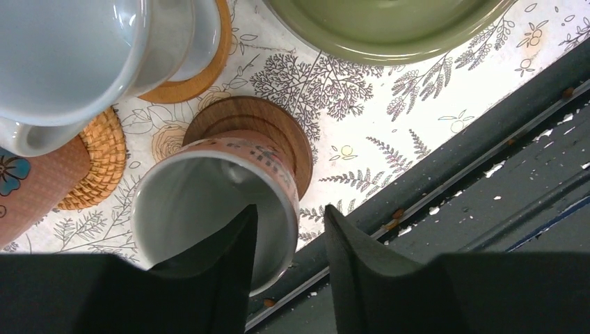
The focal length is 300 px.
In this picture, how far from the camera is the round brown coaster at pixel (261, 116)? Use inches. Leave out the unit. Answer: 7.6
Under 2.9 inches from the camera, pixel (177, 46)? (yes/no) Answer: No
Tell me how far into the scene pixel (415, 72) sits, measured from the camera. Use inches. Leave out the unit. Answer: 7.3
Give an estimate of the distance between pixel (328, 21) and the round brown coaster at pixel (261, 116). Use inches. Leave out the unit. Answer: 2.7
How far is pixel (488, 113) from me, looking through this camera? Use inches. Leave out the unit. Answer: 7.5
